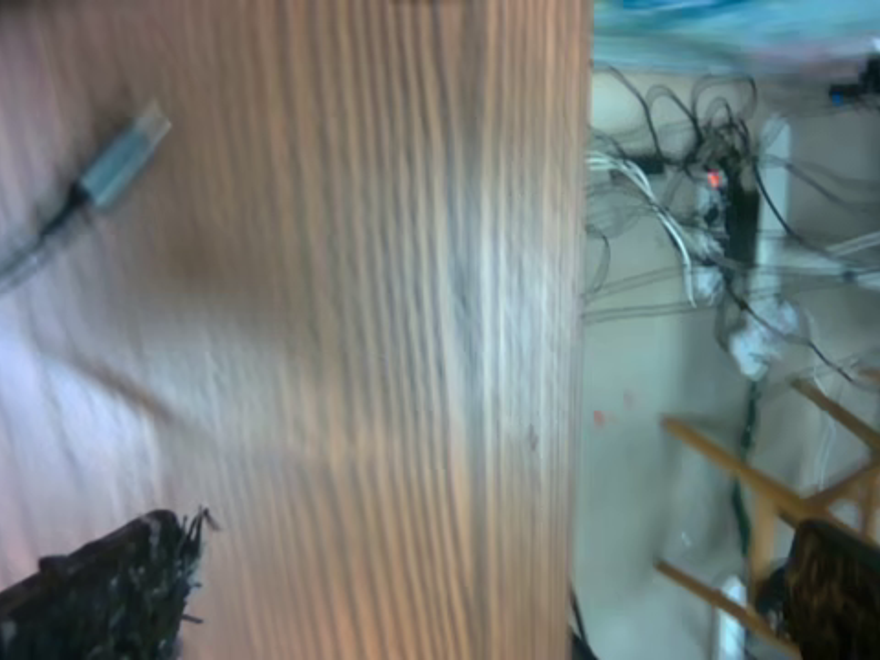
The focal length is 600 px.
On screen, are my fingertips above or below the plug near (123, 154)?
In the picture, the fingertips are below the plug near (123, 154).
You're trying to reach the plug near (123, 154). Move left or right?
Left, that's it.
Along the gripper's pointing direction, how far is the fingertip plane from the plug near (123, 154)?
Something like 0.087 metres.
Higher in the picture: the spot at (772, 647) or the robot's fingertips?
In the picture, the robot's fingertips appear higher than the spot at (772, 647).
